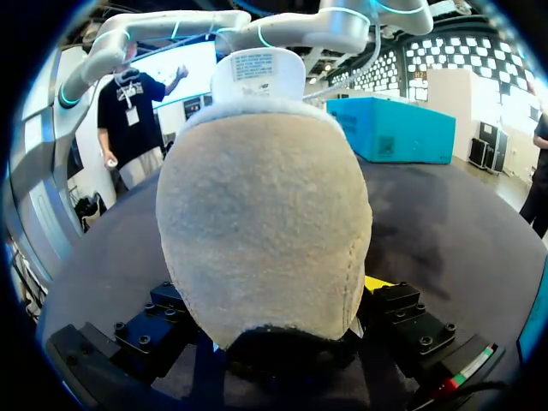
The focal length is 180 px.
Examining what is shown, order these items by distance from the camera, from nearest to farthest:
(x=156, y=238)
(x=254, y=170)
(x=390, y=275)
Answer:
(x=254, y=170), (x=390, y=275), (x=156, y=238)

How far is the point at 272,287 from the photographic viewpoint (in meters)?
0.05

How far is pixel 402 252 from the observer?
0.460ft

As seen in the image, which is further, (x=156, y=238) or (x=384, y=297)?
(x=156, y=238)

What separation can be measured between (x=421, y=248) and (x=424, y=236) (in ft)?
0.07

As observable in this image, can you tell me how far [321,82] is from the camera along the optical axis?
5.22 m

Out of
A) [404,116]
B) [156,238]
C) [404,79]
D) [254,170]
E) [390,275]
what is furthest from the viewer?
[404,79]

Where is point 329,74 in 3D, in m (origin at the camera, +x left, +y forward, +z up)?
(-1.564, 5.023, 4.948)

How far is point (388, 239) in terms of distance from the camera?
0.16 m

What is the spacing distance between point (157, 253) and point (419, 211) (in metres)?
0.32

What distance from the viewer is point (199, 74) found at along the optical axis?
4.083ft

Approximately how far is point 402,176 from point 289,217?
32.5cm

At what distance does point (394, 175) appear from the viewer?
0.945 feet

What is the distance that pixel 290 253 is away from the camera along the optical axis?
0.05m

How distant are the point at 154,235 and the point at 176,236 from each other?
201 millimetres

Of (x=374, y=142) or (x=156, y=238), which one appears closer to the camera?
(x=156, y=238)

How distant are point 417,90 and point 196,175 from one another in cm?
600.5

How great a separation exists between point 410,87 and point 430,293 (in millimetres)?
5974

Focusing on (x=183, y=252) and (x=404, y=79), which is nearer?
(x=183, y=252)

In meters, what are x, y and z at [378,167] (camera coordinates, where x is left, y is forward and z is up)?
(-0.187, 0.325, 0.088)

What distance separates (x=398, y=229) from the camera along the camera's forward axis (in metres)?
0.17

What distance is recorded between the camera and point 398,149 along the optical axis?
0.33m

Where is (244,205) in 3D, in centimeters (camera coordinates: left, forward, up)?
(1.1, 4.6, 0.1)
